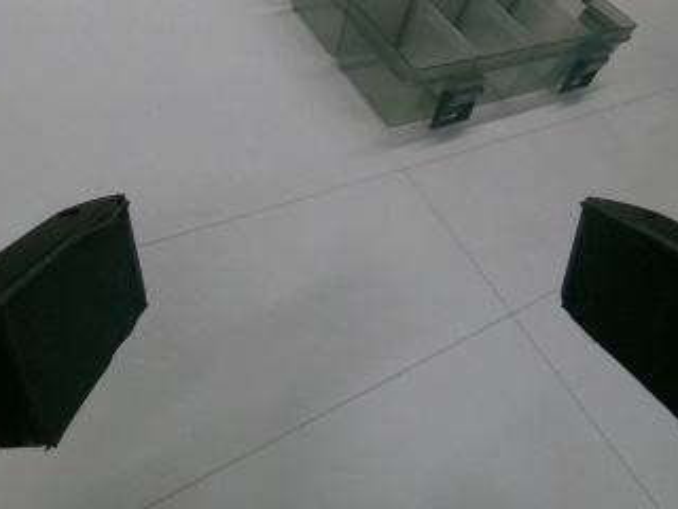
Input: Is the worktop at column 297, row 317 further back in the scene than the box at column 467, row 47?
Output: no
